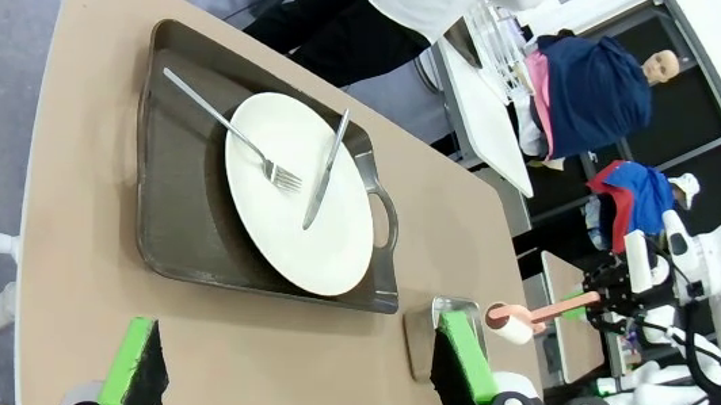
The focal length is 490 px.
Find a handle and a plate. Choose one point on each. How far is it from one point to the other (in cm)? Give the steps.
Handle: pixel (182, 86), depth ≈ 48.2 cm
Plate: pixel (324, 258), depth ≈ 56.8 cm
Difference across the image ≈ 23.7 cm
Depth difference = 56.8 - 48.2 = 8.6 cm
Straight-line distance = sqrt(difference across the image^2 + depth difference^2) = sqrt(23.7^2 + 8.6^2) = 25.2 cm
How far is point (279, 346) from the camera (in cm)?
48.8
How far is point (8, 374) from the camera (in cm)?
94.5
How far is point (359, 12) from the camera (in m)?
1.19
